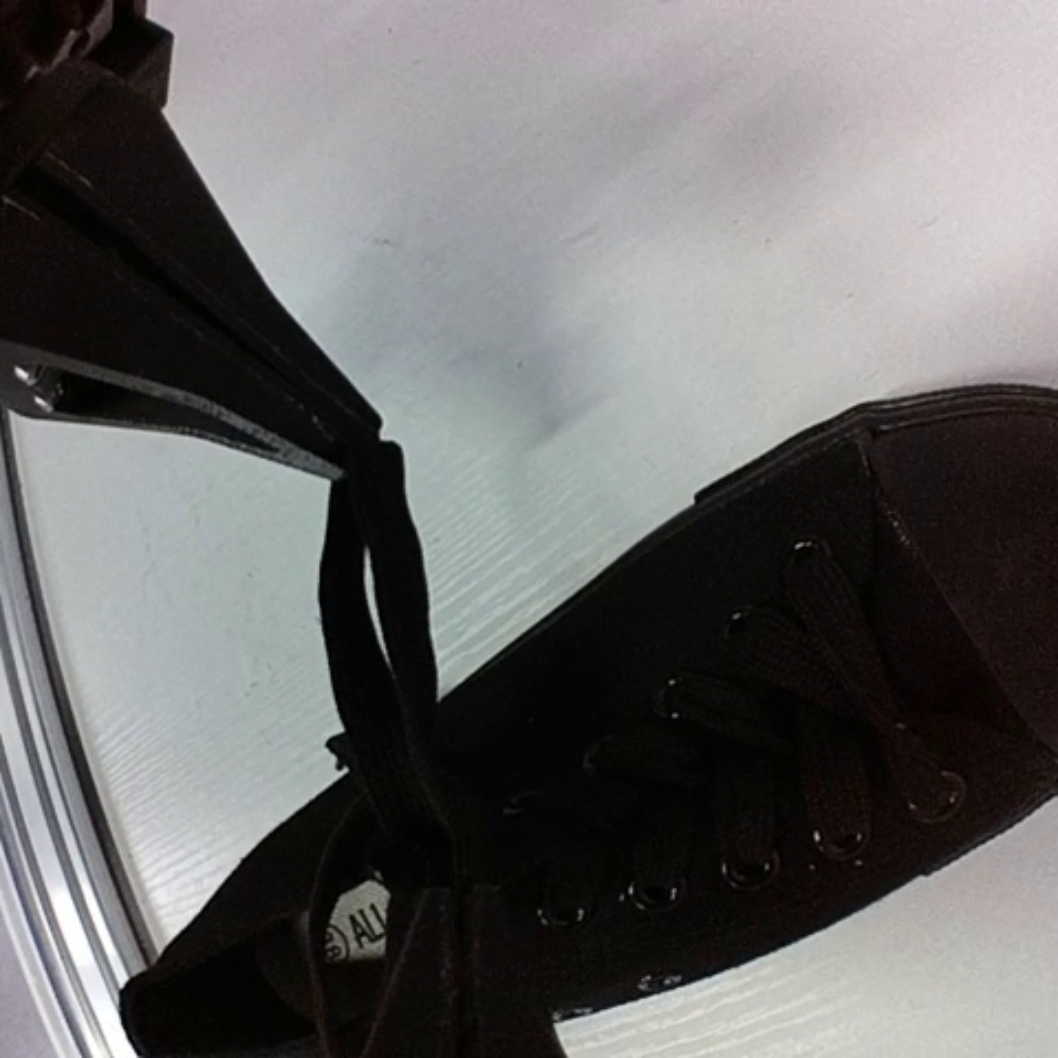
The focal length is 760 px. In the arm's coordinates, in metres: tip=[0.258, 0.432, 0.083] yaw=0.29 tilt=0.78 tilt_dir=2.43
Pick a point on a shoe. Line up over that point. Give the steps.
Shoe: at (891, 633)
Spot straight below the gripper: (484, 910)
Error right in the image ≈ 0.054 m
Error up in the image ≈ 0.037 m
Image right, in the arm's axes = (cos(yaw), sin(yaw)) = (cos(0.29), sin(0.29)) = (0.958, 0.286)
Image up, in the arm's axes = (-sin(yaw), cos(yaw)) = (-0.286, 0.958)
Move = error right · image right + error up · image up = 0.054 · (0.958, 0.286) + 0.037 · (-0.286, 0.958) = (0.041, 0.051) m
New position = tip + move = (0.258, 0.432) + (0.041, 0.051) = (0.299, 0.483) m
Distance to move = √(0.041² + 0.051²) = 0.065 m
Lined up to begin with (within 0.02 m)? 0.065 ≥ 0.02, so no
